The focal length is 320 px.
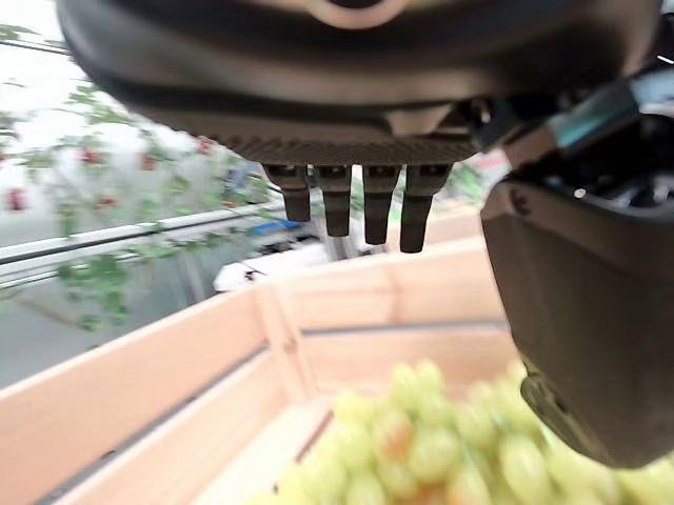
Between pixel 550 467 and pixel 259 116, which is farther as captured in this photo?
pixel 550 467

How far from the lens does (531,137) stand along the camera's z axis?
0.055 m

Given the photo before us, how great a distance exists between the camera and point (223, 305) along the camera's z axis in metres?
0.305

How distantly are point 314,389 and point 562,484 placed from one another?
246 mm

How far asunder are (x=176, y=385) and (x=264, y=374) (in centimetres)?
8.2

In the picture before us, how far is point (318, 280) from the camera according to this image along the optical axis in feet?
1.011

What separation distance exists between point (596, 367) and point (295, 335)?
299 mm

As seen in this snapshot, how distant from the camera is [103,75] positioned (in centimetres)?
4.9

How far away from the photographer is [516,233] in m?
0.064

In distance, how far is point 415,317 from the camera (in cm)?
27.0

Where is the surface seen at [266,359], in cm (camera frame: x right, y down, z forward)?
(-9.0, 9.9, 32.2)

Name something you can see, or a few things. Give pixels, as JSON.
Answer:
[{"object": "grapes", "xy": [421, 443]}]

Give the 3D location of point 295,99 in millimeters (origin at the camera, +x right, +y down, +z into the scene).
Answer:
(-9, -25, 50)

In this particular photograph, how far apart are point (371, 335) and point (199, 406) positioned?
6.10 inches

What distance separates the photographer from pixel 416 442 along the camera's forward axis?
153 mm

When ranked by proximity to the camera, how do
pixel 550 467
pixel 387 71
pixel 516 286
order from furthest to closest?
pixel 550 467, pixel 516 286, pixel 387 71

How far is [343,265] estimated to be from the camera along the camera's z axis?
11.61 inches

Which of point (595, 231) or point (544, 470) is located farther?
point (544, 470)
